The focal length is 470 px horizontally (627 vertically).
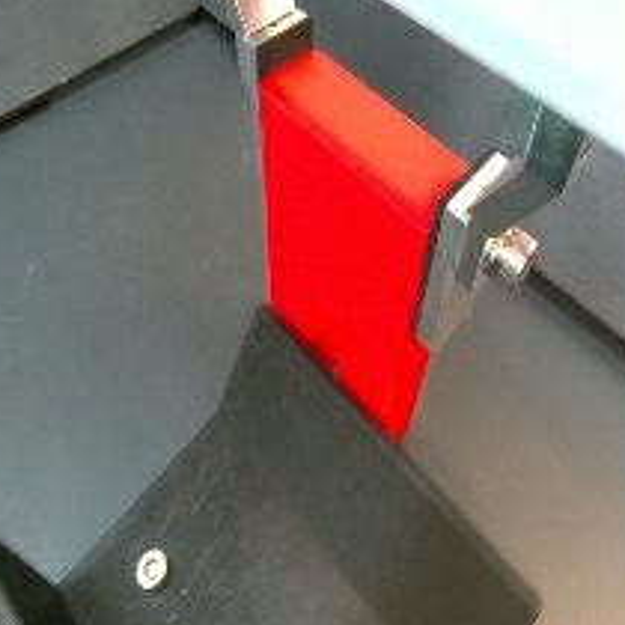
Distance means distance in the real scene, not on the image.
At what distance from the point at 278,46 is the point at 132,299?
124 mm

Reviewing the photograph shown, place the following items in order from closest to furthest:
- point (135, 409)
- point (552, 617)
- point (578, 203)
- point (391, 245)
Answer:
1. point (391, 245)
2. point (552, 617)
3. point (135, 409)
4. point (578, 203)

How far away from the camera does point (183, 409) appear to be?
19.8cm

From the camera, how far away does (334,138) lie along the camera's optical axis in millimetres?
131

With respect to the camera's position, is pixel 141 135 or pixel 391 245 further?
pixel 141 135

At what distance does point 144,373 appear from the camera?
206 mm

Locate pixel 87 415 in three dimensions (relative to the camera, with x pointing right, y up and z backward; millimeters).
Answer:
(-94, -32, -196)

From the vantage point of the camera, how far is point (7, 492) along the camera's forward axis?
0.589 feet

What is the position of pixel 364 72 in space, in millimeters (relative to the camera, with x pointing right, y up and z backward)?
(31, 106, -275)

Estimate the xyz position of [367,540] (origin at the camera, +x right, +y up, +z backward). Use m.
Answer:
(0.019, -0.058, -0.156)

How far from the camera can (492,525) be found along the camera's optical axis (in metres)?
0.178

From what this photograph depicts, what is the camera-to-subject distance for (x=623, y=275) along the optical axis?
20.9 cm

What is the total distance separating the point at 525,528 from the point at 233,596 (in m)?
0.112

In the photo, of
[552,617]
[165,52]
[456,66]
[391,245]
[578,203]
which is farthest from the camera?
[165,52]

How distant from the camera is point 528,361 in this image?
0.702 ft

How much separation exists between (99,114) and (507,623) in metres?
0.294

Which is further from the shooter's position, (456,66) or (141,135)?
(141,135)

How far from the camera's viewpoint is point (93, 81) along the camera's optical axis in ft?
1.008

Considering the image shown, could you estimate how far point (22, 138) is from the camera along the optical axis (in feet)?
0.915

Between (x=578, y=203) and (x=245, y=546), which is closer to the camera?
(x=245, y=546)

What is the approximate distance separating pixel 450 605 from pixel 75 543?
0.134m

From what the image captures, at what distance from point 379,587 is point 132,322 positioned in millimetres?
141

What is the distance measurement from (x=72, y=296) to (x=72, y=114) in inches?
4.45
